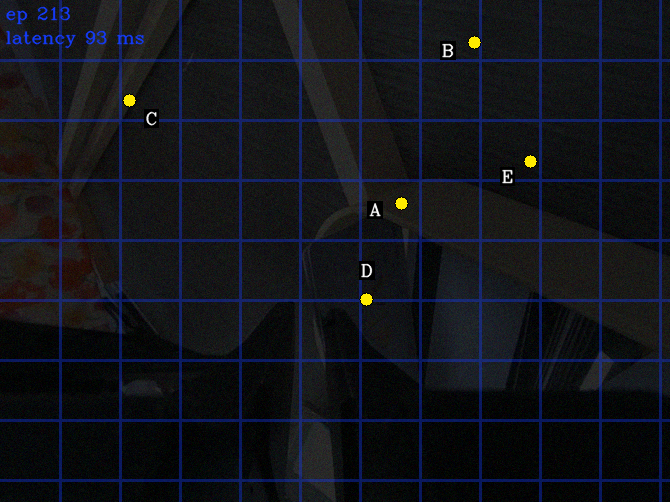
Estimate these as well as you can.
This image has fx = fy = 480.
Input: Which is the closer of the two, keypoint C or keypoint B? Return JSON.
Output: {"estimate": "keypoint B"}
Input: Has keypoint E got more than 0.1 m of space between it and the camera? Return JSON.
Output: {"estimate": true}
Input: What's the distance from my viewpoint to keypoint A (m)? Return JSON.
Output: {"estimate_m": 0.145}
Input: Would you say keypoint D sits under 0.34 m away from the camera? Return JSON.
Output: {"estimate": true}
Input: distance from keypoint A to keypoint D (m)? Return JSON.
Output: {"estimate_m": 0.037}
